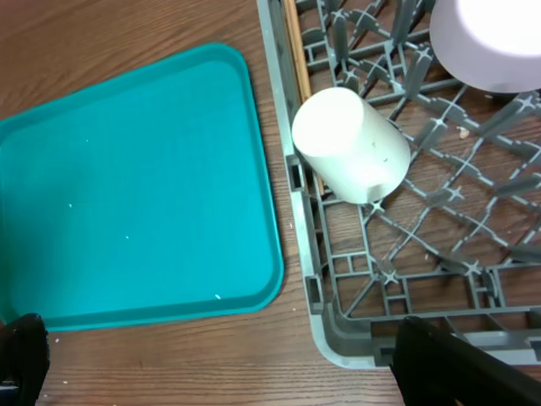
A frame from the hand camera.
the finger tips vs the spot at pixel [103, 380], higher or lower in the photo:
higher
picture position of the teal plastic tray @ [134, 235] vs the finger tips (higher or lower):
higher
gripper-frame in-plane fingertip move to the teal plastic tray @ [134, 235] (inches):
left by 4.2, then down by 6.0
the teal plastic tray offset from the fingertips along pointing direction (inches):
12.6
